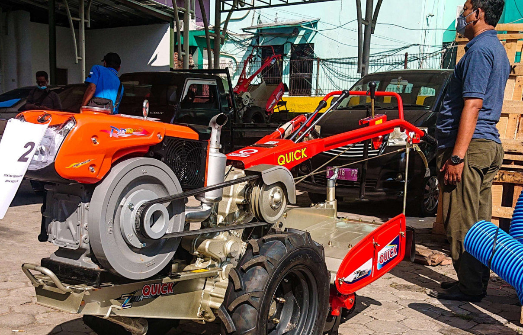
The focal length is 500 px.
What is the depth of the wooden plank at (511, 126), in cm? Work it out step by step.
Opposite edges: (514, 113), (510, 138)
Actual span: about 26.0 cm
Span in the image = sqrt((514 - 510)^2 + (138 - 113)^2) = 25 px
Distance = focal length * actual span / span in the image = 500 * 26.0 / 25 = 520.0 cm
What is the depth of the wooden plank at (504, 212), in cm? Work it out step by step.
Opposite edges: (492, 211), (512, 213)
Actual span: about 20.9 cm
Span in the image = sqrt((512 - 492)^2 + (213 - 211)^2) = 20 px
Distance = focal length * actual span / span in the image = 500 * 20.9 / 20 = 522.5 cm
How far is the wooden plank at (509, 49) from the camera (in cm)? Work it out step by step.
Opposite edges: (511, 33), (511, 63)
Actual span: about 30.9 cm
Span in the image = 63 - 33 = 30 px
Distance = focal length * actual span / span in the image = 500 * 30.9 / 30 = 515.0 cm
